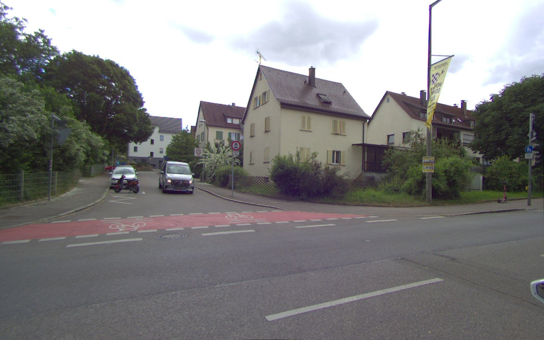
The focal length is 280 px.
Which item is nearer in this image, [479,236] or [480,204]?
[479,236]

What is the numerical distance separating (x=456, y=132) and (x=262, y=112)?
80.5 ft

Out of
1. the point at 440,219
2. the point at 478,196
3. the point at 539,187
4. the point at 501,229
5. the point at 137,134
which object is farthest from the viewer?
the point at 137,134

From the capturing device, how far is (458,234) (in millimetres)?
7310

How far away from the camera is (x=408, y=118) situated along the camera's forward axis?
112ft

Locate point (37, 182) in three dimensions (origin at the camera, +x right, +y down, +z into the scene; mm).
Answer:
(-10722, 461, 12659)

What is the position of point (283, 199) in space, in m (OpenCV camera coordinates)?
(0.52, 1.38, 14.73)

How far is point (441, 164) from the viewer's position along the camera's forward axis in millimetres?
17469

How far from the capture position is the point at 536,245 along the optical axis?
606cm

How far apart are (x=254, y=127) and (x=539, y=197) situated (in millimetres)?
23427

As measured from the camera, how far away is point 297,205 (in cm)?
1320

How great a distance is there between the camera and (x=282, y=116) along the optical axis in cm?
2476

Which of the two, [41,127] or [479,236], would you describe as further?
[41,127]

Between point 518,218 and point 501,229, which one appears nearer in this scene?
point 501,229

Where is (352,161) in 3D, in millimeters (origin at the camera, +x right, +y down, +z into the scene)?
(7943, -1038, 28468)

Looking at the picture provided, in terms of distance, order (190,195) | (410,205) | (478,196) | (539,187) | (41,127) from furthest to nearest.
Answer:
(539,187)
(478,196)
(190,195)
(410,205)
(41,127)

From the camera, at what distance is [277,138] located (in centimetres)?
2465

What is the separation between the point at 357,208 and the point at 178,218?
8.00 metres

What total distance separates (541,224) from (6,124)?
724 inches

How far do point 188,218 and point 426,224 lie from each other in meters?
7.74

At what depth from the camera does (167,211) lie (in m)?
10.5

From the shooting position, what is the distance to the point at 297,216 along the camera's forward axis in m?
10.3

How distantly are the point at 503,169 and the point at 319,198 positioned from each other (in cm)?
1737
